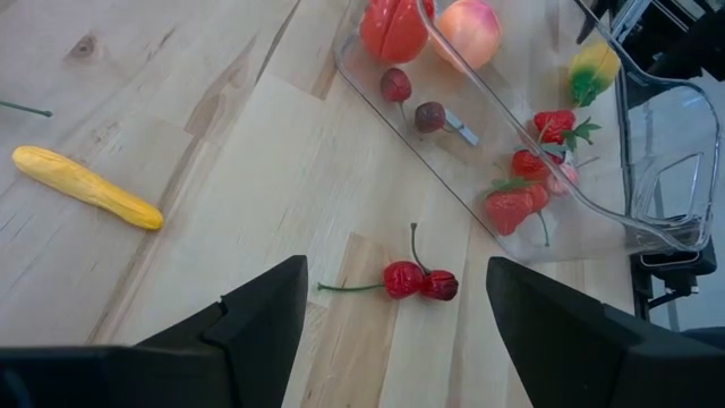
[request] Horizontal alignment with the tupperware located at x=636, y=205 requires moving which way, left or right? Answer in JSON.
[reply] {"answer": "right"}
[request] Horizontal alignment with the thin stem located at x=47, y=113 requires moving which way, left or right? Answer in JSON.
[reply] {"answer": "left"}
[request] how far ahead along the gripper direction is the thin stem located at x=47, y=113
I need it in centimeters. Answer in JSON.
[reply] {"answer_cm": 8.5}
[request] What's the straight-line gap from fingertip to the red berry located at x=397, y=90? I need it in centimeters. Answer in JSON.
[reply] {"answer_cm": 18.4}
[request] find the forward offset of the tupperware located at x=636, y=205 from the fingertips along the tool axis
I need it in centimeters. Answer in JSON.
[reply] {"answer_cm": 25.8}
